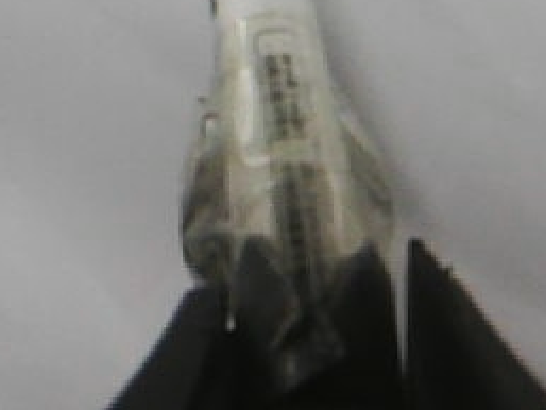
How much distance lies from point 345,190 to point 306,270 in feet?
0.122

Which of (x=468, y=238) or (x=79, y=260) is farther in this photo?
(x=79, y=260)

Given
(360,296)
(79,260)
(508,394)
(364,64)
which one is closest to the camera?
(508,394)

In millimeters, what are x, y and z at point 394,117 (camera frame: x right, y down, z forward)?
(22, -16, 193)

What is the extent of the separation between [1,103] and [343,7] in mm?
101

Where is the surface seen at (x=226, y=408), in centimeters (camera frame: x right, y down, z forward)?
(-0.4, 1.7, 9.1)

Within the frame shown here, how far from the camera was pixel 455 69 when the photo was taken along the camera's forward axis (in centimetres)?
18.2

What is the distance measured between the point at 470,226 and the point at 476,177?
1.0 centimetres

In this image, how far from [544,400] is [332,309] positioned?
1.01 inches

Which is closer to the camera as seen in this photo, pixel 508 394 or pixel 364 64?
pixel 508 394

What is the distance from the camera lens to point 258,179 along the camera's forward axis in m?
0.120

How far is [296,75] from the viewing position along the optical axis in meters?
0.156

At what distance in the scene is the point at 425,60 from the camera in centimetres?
18.4

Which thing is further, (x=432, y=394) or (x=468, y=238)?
(x=468, y=238)

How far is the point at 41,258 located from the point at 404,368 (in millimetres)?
182

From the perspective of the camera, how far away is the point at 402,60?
0.614ft

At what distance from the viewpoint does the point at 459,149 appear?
18.8 centimetres

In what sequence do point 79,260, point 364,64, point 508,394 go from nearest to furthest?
point 508,394, point 364,64, point 79,260

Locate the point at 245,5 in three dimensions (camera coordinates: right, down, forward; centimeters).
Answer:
(-0.4, -3.2, 16.5)

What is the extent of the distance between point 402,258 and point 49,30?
9.7 centimetres

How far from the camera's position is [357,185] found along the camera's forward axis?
7.52 inches

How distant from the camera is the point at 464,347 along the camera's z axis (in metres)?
0.095

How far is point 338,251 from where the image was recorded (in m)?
0.115
